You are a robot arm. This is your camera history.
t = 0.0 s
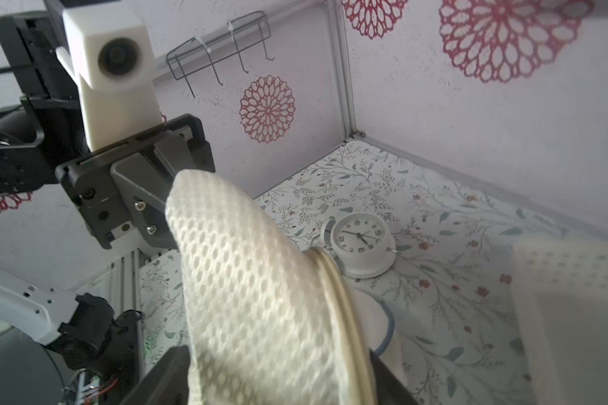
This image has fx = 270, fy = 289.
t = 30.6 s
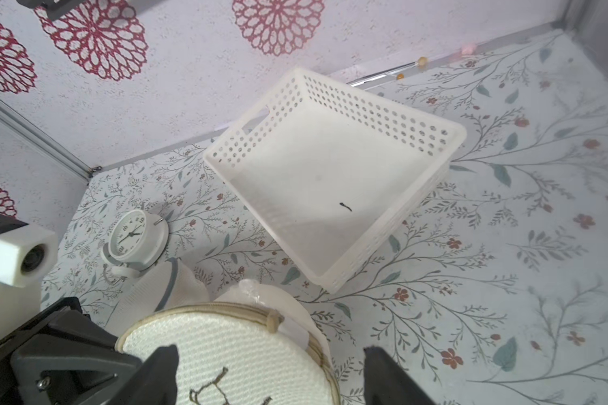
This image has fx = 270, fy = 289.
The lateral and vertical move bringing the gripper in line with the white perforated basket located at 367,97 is 149 millimeters right and 44 millimeters up.
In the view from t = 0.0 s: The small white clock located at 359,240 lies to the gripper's right.
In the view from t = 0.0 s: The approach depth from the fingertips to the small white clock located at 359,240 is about 353 millimeters.
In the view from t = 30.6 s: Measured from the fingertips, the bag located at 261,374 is 91 millimeters away.
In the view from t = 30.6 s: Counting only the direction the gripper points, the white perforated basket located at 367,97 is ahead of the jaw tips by 391 millimeters.
